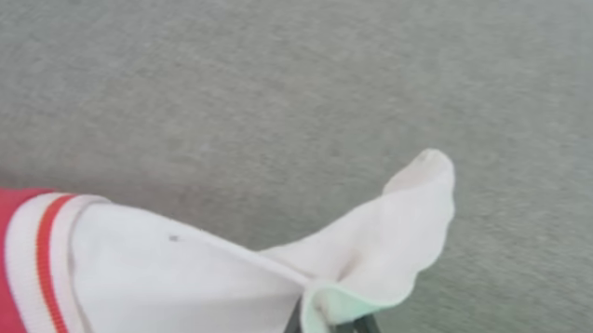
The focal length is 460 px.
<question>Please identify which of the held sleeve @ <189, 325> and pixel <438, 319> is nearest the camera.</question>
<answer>The held sleeve @ <189, 325>.</answer>
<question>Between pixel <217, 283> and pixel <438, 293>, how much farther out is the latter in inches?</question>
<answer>2.0 inches.</answer>
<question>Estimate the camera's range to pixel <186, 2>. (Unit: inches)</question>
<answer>8.6 inches.</answer>
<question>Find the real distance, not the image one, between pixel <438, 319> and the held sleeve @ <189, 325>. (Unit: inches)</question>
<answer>3.7 inches.</answer>
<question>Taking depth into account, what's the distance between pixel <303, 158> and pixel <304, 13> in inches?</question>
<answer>2.9 inches.</answer>
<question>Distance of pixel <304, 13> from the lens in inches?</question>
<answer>8.7 inches.</answer>
